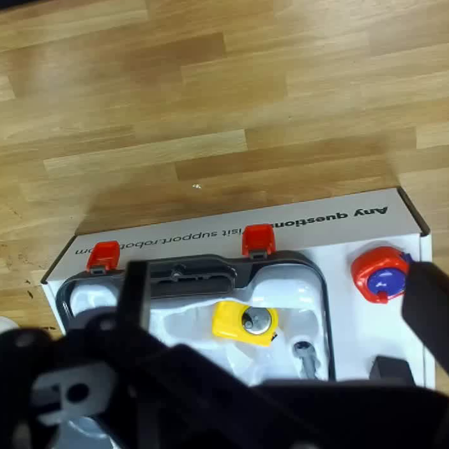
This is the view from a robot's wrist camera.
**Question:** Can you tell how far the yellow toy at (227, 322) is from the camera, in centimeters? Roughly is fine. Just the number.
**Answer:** 48

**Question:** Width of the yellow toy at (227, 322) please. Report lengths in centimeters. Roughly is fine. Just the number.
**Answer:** 4

